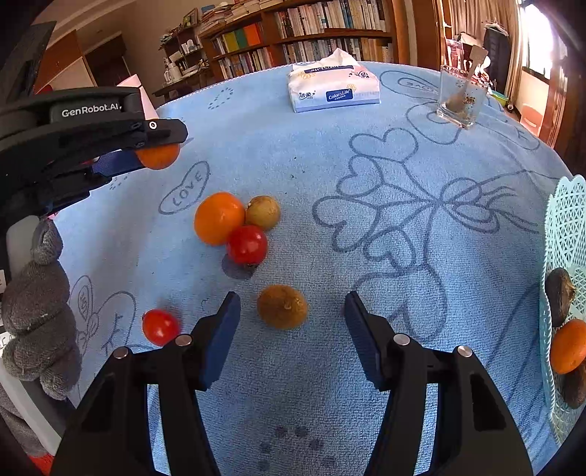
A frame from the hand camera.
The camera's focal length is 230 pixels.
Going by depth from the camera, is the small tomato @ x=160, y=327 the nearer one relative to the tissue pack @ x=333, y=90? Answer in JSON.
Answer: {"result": true}
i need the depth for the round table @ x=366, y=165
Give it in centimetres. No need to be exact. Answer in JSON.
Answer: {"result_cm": 19}
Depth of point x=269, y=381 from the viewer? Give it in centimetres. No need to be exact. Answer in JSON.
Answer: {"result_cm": 11}
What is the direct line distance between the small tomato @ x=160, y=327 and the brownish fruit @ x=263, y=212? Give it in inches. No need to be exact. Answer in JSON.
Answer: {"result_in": 4}
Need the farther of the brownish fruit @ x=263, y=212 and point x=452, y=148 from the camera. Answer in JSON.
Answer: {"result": "point x=452, y=148"}
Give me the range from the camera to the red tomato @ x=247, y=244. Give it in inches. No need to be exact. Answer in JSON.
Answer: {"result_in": 6}
